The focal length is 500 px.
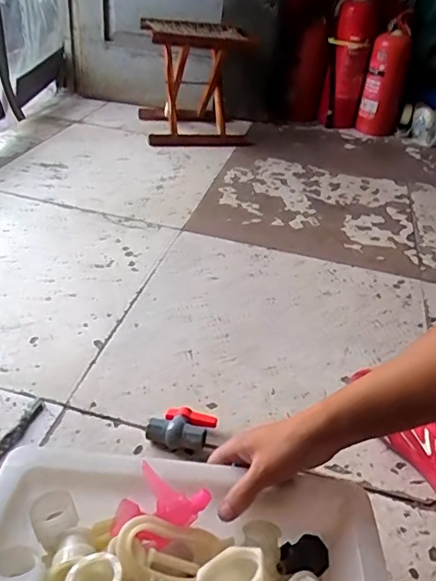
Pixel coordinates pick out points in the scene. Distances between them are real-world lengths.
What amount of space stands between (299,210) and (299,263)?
23.6 cm

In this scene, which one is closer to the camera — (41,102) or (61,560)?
(61,560)

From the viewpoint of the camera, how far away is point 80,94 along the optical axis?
67.01 inches

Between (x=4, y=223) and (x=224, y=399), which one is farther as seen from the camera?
(x=4, y=223)

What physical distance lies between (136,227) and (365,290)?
0.483m

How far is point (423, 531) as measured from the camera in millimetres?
581

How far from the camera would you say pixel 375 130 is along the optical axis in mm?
1648

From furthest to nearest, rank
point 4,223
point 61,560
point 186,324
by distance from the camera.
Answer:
point 4,223 → point 186,324 → point 61,560

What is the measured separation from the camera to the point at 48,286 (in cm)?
87.0

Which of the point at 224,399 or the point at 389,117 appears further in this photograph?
the point at 389,117

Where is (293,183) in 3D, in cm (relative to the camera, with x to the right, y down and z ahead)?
(19.6, -27.8, 129.2)

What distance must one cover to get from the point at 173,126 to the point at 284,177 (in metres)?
0.375

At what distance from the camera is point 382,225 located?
1.165 metres

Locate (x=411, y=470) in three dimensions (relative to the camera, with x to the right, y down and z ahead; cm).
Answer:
(24.6, 22.8, 64.2)

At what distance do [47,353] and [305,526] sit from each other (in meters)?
0.447

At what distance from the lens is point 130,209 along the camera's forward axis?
3.687 feet

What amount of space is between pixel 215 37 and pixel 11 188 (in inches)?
27.11

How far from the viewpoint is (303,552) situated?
18.45 inches

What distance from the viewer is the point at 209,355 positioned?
770 millimetres

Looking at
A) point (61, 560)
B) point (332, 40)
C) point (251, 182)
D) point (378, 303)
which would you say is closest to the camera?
point (61, 560)

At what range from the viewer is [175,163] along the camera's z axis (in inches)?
51.91

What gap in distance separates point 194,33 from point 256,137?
0.360m

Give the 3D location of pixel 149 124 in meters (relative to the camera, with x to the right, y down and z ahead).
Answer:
(-0.204, -0.496, 1.485)
